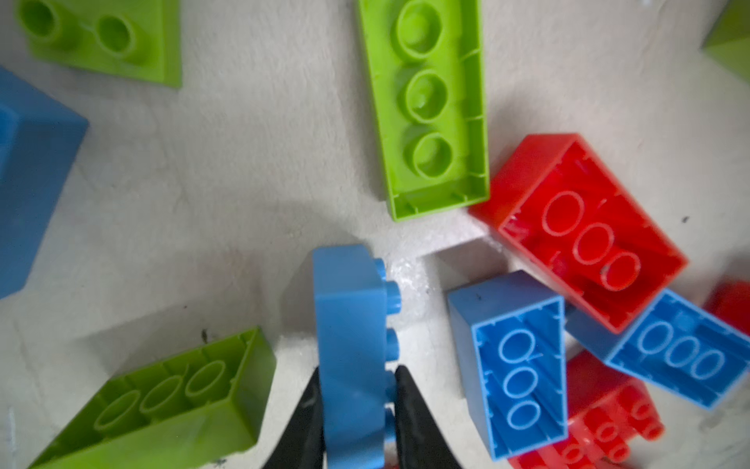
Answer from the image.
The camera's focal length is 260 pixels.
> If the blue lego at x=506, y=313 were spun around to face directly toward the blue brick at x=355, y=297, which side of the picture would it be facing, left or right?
left
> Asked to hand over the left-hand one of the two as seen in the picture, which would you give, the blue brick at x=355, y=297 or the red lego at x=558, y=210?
the blue brick
